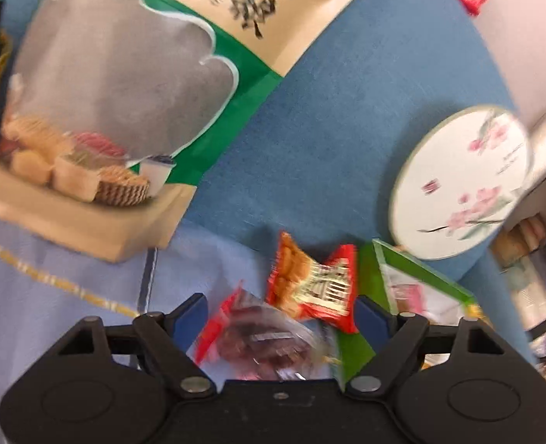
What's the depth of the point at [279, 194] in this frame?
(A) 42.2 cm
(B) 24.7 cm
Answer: (B)
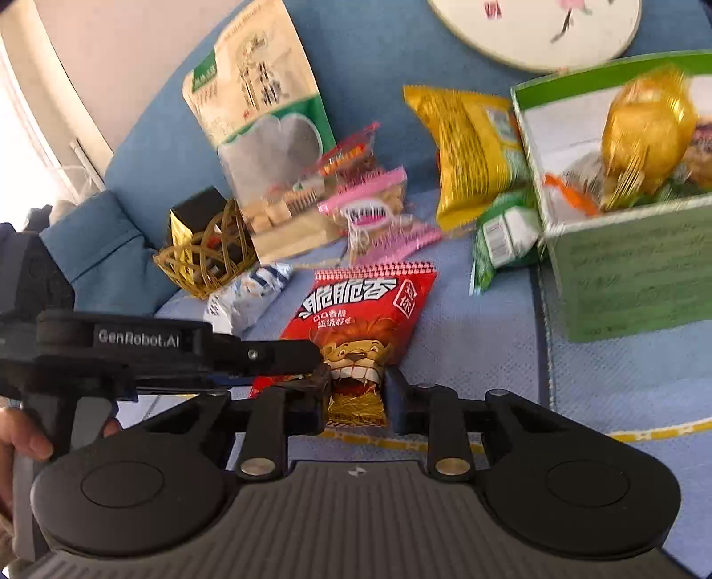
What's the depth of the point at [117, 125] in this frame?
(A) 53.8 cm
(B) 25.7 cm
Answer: (A)
